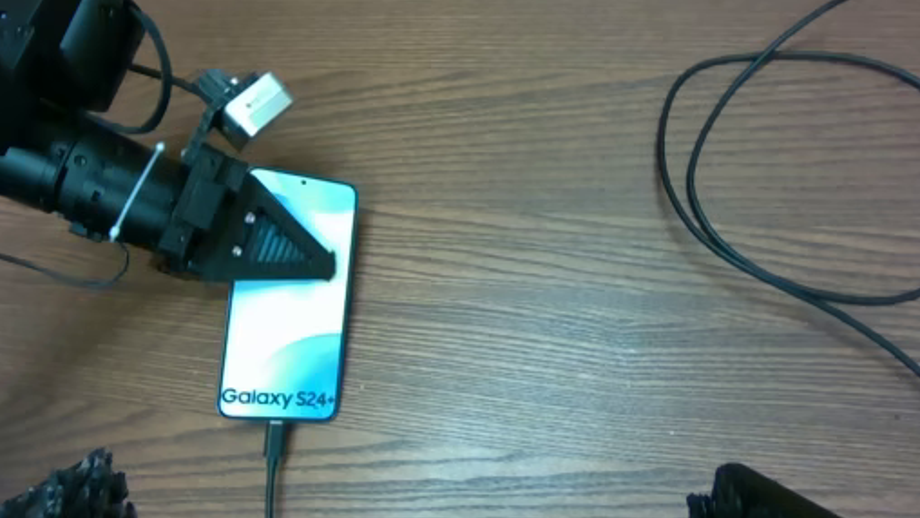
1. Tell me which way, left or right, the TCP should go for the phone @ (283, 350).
Left, judging by the image.
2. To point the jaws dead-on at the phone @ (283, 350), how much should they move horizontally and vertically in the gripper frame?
The gripper should go 9 cm to the left and 13 cm down.
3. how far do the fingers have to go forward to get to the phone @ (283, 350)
25 cm.
